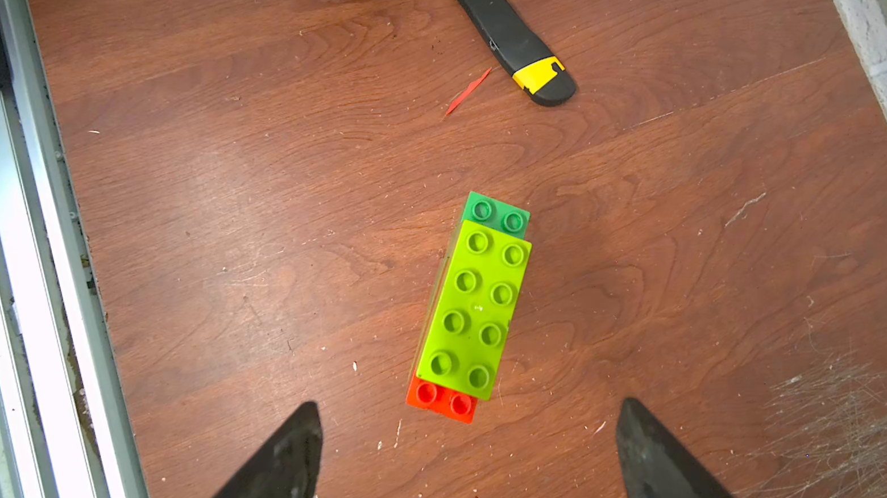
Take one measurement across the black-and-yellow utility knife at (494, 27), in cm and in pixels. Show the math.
True size ≈ 3.5 cm
Edges: (483, 37), (514, 10)
Size in the image = √((514 - 483)² + (37 - 10)²) = 41 px
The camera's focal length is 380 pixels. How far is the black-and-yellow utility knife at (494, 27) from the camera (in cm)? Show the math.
Distance = focal length · true size / size in the image = 380 · 3.5 / 41 = 32.4 cm
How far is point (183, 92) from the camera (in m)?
0.30
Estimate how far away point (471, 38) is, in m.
0.33
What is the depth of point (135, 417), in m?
0.28
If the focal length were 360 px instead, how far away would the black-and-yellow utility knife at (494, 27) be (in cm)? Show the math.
Distance = focal length · true size / size in the image = 360 · 3.5 / 41 = 30.7 cm
